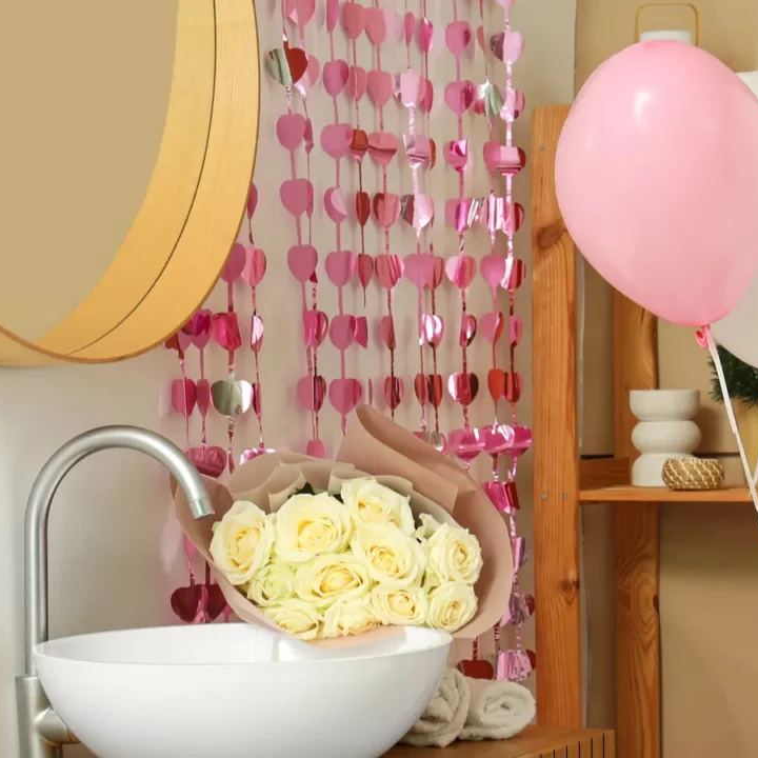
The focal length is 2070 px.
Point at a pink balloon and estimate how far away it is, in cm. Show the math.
Location: (670, 178)
Edges: (643, 43), (697, 324)
Apparent span = √((697 - 643)² + (324 - 43)²) = 286 px
True span ≈ 27.9 cm
Depth = focal length × true span / apparent span = 2070 × 27.9 / 286 = 201.9 cm
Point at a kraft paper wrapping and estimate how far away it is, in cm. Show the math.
Location: (391, 471)
Edges: (176, 493), (504, 522)
Apparent span = √((504 - 176)² + (522 - 493)²) = 329 px
True span ≈ 34.0 cm
Depth = focal length × true span / apparent span = 2070 × 34.0 / 329 = 213.9 cm
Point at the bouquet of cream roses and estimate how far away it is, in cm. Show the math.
Location: (356, 541)
Edges: (181, 525), (510, 552)
Apparent span = √((510 - 181)² + (552 - 525)²) = 330 px
True span ≈ 32.5 cm
Depth = focal length × true span / apparent span = 2070 × 32.5 / 330 = 203.9 cm
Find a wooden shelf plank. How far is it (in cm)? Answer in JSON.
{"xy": [703, 495], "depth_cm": 268.6}
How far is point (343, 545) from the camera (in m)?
2.032
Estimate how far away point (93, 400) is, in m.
2.165
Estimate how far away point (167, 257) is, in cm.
221.5
